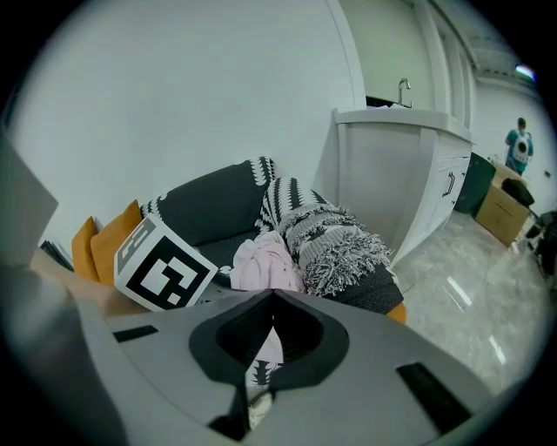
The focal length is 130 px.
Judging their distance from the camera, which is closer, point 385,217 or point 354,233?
point 354,233

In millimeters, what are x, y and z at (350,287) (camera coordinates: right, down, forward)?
(94, 83, 147)

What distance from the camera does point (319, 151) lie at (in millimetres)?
607

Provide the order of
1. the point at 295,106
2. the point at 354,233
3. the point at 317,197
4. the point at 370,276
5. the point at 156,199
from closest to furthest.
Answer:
the point at 370,276 < the point at 354,233 < the point at 317,197 < the point at 295,106 < the point at 156,199

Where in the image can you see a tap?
[401,84]

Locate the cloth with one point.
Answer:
(265, 258)

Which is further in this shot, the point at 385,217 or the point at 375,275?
the point at 385,217

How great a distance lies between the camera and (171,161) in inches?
19.37

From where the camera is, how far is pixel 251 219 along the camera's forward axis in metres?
0.61

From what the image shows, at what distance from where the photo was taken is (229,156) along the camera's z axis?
54.7 cm

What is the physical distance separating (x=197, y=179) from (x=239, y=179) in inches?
8.39

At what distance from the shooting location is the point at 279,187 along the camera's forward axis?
1.497 ft

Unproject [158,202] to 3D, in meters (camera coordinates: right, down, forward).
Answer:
(-0.582, -0.103, 0.515)

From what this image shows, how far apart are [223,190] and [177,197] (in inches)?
9.25

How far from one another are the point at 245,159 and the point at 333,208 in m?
0.48

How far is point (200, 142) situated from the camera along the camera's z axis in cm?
48.4

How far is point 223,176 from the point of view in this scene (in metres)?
0.53

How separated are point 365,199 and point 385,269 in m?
0.52

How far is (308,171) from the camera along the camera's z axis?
25.92 inches
